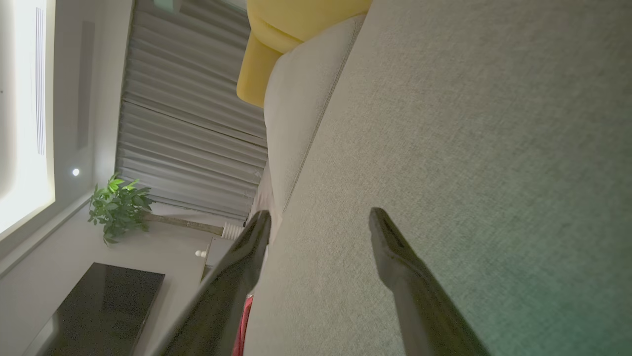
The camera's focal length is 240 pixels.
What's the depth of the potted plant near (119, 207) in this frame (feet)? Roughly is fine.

9 ft.

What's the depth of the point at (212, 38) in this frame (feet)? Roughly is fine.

10 ft.

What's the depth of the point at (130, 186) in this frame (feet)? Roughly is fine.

10 ft.

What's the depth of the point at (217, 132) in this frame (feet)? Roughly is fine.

12 ft.

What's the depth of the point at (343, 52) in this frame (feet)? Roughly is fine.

2 ft.

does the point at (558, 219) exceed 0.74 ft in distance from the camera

No.

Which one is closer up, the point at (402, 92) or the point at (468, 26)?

The point at (468, 26).

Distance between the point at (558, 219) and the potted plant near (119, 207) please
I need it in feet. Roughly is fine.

12 ft.

